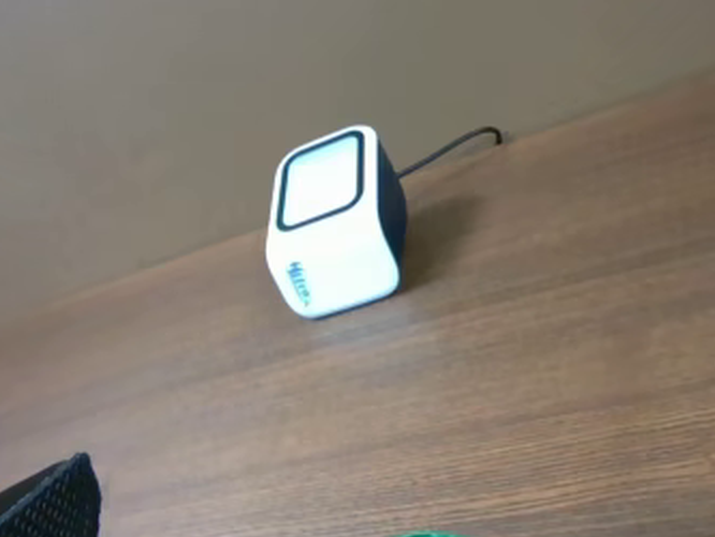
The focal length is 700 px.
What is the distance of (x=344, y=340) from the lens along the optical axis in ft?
1.547

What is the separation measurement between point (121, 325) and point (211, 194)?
0.493 feet

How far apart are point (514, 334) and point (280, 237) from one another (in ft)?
0.619

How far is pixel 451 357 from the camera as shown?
400 millimetres

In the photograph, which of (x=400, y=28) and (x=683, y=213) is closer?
(x=683, y=213)

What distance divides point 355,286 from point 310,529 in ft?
0.601

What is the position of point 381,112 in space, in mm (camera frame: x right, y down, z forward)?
(23, -138, 614)

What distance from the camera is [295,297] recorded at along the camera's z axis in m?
0.504

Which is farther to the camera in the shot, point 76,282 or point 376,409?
point 76,282

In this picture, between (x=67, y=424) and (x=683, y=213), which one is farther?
(x=67, y=424)

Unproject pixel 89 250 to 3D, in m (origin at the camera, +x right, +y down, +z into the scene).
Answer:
(-0.287, -0.021, 0.789)

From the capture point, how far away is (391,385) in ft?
1.336

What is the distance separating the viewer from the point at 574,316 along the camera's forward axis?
374mm

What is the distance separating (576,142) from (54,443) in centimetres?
46.3

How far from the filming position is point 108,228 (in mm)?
766

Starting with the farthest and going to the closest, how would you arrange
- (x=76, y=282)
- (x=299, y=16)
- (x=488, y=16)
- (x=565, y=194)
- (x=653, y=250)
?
(x=76, y=282)
(x=299, y=16)
(x=488, y=16)
(x=565, y=194)
(x=653, y=250)

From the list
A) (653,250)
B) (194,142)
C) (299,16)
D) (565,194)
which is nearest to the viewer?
(653,250)

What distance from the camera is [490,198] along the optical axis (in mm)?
531

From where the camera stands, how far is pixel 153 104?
662 millimetres

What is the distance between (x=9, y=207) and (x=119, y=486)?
17.16 inches

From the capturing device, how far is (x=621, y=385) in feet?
1.045

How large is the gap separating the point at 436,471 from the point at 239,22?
0.425 meters

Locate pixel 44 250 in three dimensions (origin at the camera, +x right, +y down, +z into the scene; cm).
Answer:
(-34.0, -2.1, 80.4)
